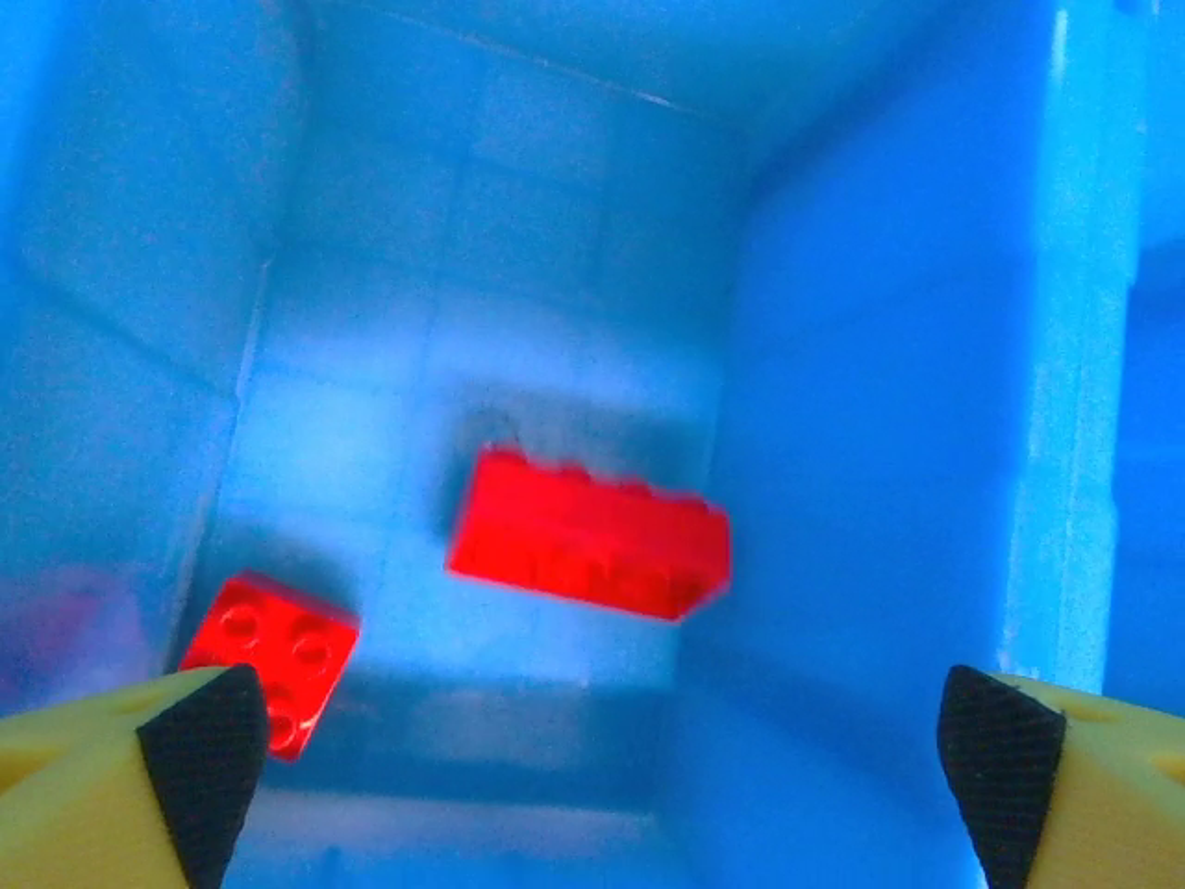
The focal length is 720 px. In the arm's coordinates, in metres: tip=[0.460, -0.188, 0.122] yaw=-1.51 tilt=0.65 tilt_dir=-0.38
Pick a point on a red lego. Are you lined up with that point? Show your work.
Red lego: pixel (265, 625)
Where the gripper would land if it went straight down: (482, 609)
Offset right in the image ≈ -0.051 m
Offset up in the image ≈ 0.000 m
Image right, in the arm's axes = (cos(yaw), sin(yaw)) = (cos(-1.51), sin(-1.51)) = (0.061, -0.998)
Image up, in the arm's axes = (-sin(yaw), cos(yaw)) = (0.998, 0.061)
Move = offset right * image right + offset up * image up = -0.051 * (0.061, -0.998) + 0.000 * (0.998, 0.061) = (-0.003, 0.051) m
New position = tip + move = (0.460, -0.188) + (-0.003, 0.051) = (0.457, -0.137) m
Length of the move = sqrt((-0.003)^2 + 0.051^2) = 0.051 m
Lined up (within 0.02 m)? 0.051 >= 0.02, so no
